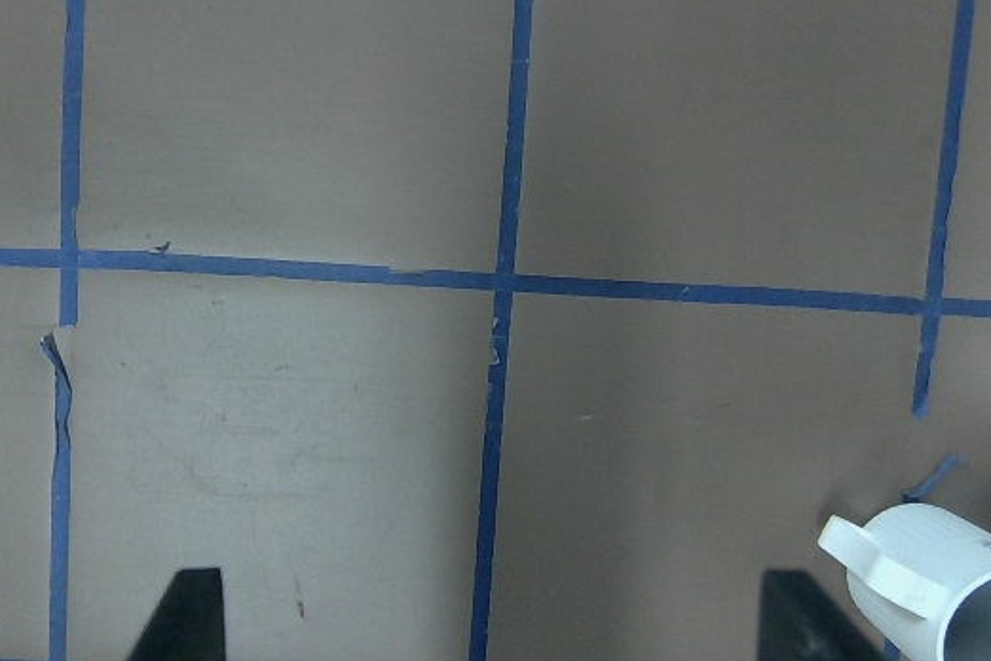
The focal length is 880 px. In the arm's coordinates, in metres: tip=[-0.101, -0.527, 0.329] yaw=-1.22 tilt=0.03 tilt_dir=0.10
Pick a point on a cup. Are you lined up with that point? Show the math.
Cup: at (933, 580)
Going straight down, the gripper lands at: (435, 333)
Error right in the image: about 0.236 m
Error up in the image: about -0.112 m
Image right, in the arm's axes = (cos(yaw), sin(yaw)) = (cos(-1.22), sin(-1.22)) = (0.344, -0.939)
Image up, in the arm's axes = (-sin(yaw), cos(yaw)) = (0.939, 0.344)
Move = error right * image right + error up * image up = 0.236 * (0.344, -0.939) + (-0.112) * (0.939, 0.344) = (-0.024, -0.260) m
Goal = tip + move = (-0.101, -0.527) + (-0.024, -0.260) = (-0.125, -0.787) m
Length of the move = sqrt((-0.024)^2 + (-0.260)^2) = 0.261 m
Lined up (within 0.02 m)? 0.261 >= 0.02, so no
